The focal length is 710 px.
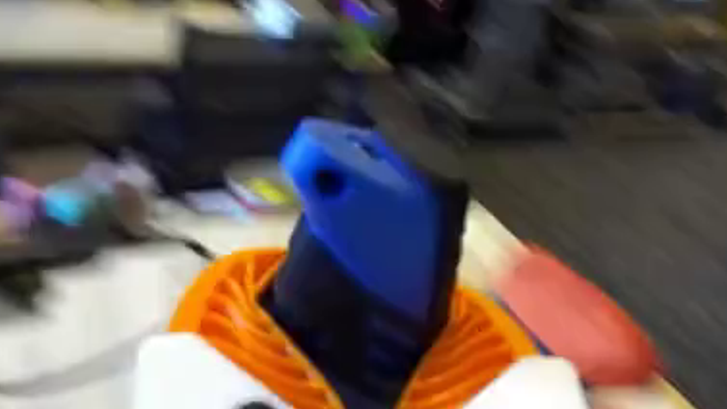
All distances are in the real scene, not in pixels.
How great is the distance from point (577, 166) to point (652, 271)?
1159 millimetres

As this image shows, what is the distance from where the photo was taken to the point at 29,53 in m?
2.064

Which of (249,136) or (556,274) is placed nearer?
(556,274)

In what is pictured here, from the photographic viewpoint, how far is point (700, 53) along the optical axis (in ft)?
15.702

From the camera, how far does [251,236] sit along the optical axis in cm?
96.7

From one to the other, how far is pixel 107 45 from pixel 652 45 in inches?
146.02

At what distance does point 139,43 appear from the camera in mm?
2268

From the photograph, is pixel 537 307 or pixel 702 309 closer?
pixel 537 307

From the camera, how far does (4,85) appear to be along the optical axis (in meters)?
2.046

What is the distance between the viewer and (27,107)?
2.168 metres

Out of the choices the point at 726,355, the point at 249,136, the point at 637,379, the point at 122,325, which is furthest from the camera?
the point at 726,355

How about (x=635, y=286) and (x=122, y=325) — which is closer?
(x=122, y=325)

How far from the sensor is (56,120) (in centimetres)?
219.0

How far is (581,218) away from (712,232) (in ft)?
2.094

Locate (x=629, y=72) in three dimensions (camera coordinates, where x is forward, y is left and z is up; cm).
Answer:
(468.3, -174.7, 86.6)

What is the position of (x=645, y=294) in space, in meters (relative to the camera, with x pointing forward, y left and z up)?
(2.789, -1.117, -0.358)

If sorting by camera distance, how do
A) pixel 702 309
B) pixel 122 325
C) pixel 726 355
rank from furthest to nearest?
pixel 702 309 → pixel 726 355 → pixel 122 325

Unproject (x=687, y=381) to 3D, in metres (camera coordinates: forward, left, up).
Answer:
(2.303, -1.068, -0.584)

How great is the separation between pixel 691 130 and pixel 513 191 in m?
2.017

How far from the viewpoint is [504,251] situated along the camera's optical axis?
1.001 m

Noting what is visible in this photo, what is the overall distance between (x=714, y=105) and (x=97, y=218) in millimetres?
4715

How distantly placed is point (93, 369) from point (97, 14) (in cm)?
217.5

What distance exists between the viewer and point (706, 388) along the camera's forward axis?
226.9 cm
